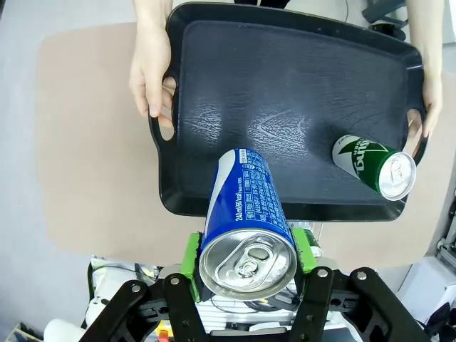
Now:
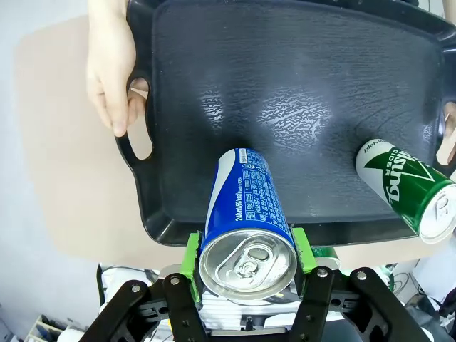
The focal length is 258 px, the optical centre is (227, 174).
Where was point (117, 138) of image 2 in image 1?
[150, 118]
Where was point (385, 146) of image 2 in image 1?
[355, 138]
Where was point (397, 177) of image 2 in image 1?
[362, 154]
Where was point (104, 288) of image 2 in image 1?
[94, 288]
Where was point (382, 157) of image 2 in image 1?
[351, 144]
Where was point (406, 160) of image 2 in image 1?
[369, 143]
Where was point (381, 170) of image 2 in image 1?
[350, 152]
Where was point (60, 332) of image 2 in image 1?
[38, 341]
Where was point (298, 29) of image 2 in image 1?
[290, 50]
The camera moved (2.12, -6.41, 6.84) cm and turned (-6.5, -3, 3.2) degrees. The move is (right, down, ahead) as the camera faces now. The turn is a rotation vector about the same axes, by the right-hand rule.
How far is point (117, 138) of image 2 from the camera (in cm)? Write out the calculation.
Same point in image 1: (150, 118)
Lens distortion: too large to triangulate
Depth by eye ≈ 23.9 cm
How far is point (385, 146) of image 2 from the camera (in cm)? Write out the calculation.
Same point in image 1: (355, 138)
Lens distortion: too large to triangulate
Depth by eye ≈ 23.2 cm
